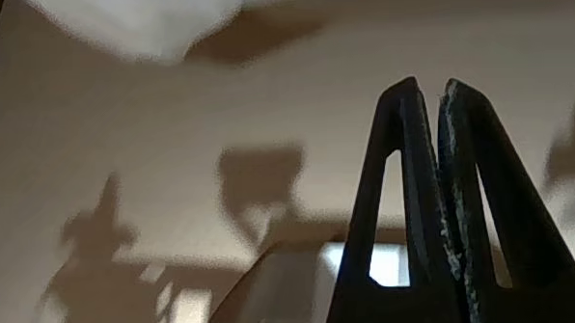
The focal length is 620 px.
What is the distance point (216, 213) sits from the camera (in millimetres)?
1197

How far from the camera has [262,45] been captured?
1190 mm

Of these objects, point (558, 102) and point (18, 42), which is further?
point (18, 42)

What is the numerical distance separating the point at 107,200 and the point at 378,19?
66.8 centimetres

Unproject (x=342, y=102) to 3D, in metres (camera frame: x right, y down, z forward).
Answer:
(0.098, -0.102, 1.072)

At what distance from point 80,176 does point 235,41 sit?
0.452 metres

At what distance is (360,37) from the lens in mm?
1082

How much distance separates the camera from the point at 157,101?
1.311 meters

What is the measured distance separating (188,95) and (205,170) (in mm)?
160

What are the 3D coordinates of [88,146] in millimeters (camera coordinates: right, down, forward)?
(-410, -35, 1395)

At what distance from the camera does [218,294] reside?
116.9 centimetres

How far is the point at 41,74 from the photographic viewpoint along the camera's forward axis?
5.003ft

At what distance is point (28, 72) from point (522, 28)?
3.762 feet

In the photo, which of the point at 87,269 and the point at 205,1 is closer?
the point at 205,1

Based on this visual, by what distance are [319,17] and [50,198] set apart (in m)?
0.719

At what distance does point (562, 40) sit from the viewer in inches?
34.89

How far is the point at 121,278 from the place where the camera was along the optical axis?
4.264 feet

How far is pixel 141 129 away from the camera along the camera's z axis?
4.328 feet

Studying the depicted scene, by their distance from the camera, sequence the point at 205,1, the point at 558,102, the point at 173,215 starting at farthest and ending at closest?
1. the point at 173,215
2. the point at 558,102
3. the point at 205,1

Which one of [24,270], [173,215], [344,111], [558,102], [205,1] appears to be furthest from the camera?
[24,270]

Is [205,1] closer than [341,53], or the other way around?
[205,1]

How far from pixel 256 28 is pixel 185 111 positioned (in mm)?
216

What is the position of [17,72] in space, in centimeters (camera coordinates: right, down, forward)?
(-62.2, -21.2, 157.0)
